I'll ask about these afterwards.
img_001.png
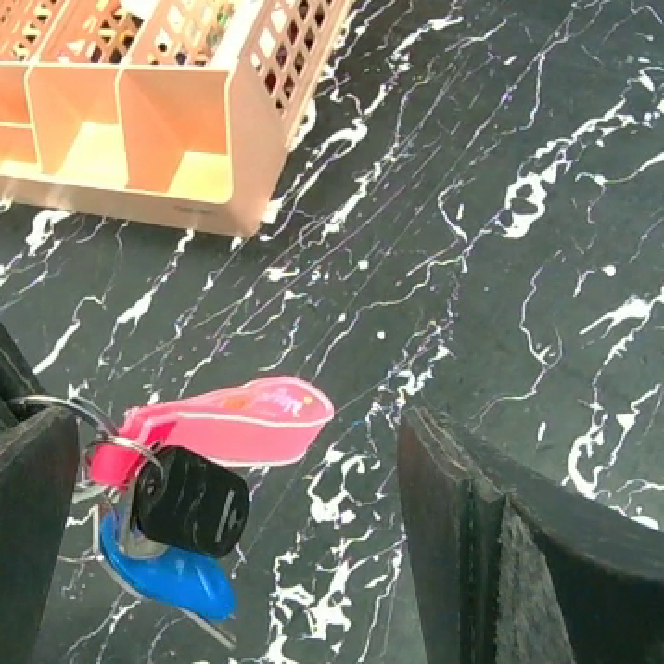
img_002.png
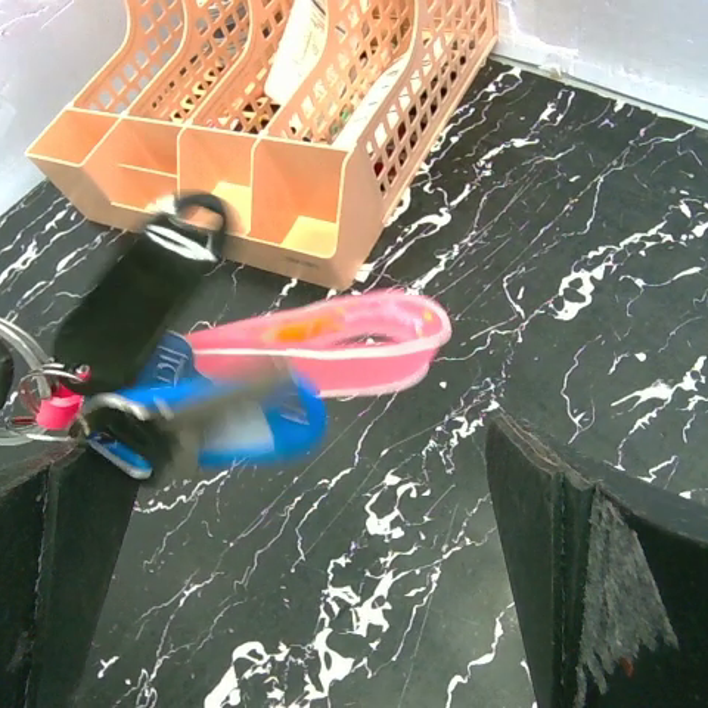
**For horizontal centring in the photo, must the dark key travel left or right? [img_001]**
right

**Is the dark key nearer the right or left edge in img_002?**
left

